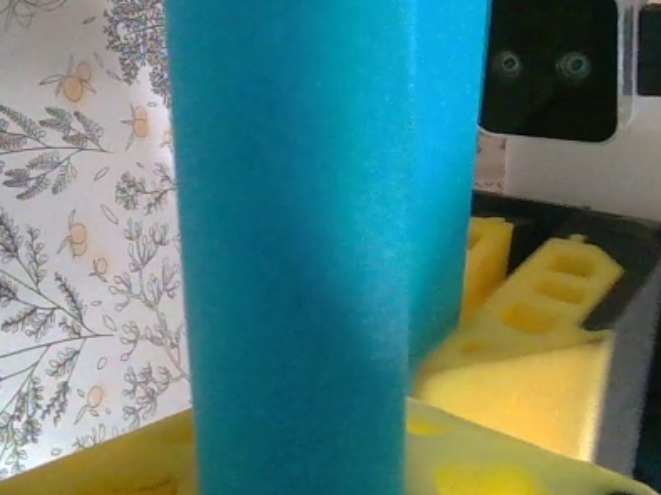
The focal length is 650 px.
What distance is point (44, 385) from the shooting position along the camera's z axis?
248 millimetres

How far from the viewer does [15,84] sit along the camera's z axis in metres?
0.231

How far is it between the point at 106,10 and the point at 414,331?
22.9cm

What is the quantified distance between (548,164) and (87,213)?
0.601 feet

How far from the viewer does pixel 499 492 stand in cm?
7.6

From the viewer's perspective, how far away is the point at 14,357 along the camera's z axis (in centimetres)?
23.4

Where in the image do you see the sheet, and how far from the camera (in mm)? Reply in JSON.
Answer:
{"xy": [297, 154], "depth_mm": 42}

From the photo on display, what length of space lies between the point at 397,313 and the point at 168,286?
29.1 cm

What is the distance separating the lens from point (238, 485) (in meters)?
0.051

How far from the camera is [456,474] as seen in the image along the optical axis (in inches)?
2.92

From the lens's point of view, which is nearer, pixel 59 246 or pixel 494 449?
pixel 494 449

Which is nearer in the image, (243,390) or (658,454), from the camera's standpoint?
(243,390)

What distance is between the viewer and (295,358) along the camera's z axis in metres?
0.047

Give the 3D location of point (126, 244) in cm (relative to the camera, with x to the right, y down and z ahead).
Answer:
(-9.4, -0.1, 29.5)

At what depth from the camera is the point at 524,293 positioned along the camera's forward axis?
14.2 centimetres

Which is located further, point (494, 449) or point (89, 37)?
point (89, 37)

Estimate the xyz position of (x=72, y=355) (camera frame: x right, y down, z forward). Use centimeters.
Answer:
(-10.5, 4.4, 26.3)

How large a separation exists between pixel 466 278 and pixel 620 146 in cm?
7.0
